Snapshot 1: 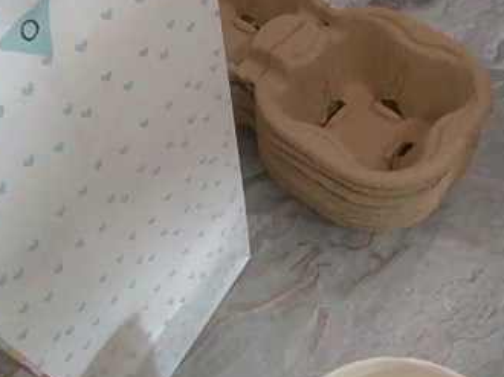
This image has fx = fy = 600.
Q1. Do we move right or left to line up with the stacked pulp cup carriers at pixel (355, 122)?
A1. right

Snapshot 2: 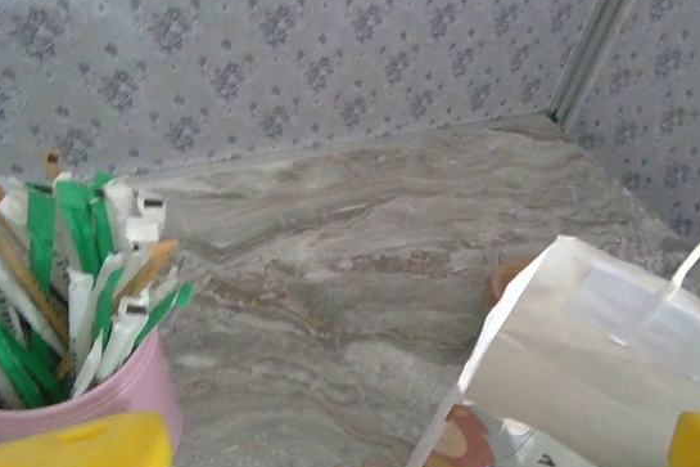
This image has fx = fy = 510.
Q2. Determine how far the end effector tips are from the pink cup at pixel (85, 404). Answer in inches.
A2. 10 in

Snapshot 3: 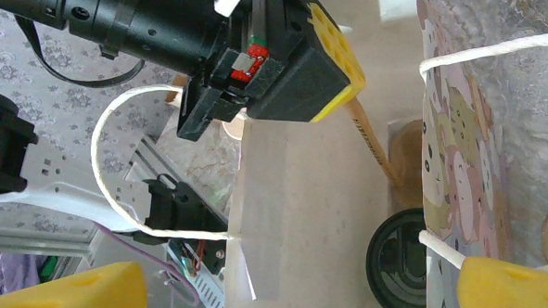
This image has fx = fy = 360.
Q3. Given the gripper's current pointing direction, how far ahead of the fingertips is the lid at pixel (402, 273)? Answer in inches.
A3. 5 in

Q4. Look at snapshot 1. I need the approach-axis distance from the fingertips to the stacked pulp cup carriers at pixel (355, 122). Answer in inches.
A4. 9 in

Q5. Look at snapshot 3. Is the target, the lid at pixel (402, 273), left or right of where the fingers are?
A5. right

